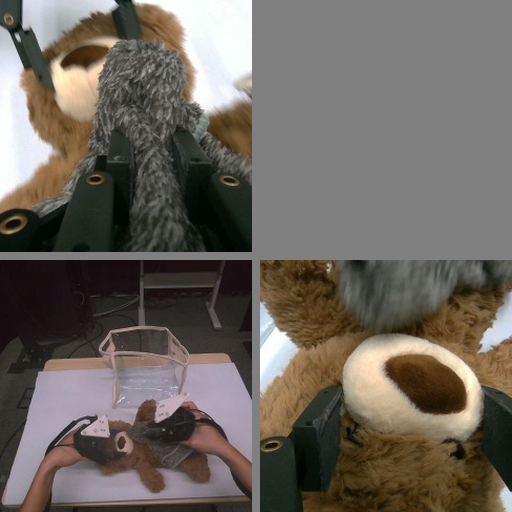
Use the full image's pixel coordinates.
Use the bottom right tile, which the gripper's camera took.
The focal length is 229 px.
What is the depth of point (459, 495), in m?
0.086
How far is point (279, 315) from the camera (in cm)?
13.8
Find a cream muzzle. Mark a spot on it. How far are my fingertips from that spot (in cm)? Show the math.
Where the fingertips would meet: at (408, 401), depth ≈ 11.4 cm
Cream muzzle: at (413, 386), depth ≈ 8.9 cm
Forward = object depth − fingertip depth = 8.9 − 11.4 = -2.5 cm
Right of the fingertips ≈ 0.0 cm
Down from the fingertips ≈ -0.7 cm
Straight-line distance = √(forward² + right² + down²) = √((-2.5)² + 0.0² + (-0.7)²) = 2.6 cm
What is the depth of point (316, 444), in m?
0.068
